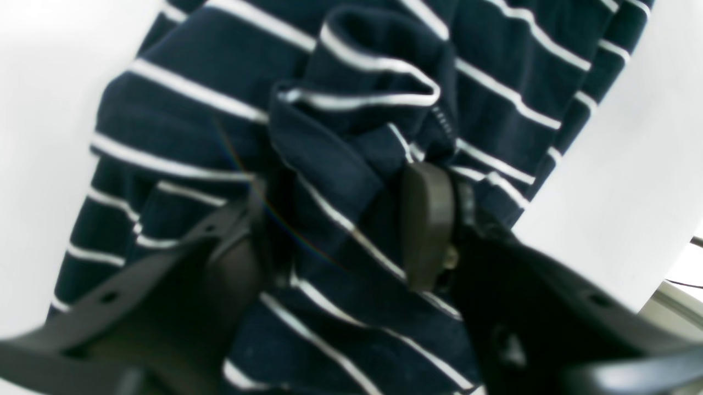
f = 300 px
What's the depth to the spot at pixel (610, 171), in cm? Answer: 17.6 cm
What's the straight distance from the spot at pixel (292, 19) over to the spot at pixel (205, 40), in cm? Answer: 3.3 cm
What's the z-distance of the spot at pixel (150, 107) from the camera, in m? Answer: 0.099 m
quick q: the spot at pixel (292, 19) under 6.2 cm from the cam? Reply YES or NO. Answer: NO
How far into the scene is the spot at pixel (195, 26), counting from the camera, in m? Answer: 0.096 m
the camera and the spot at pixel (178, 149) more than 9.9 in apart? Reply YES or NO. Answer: NO
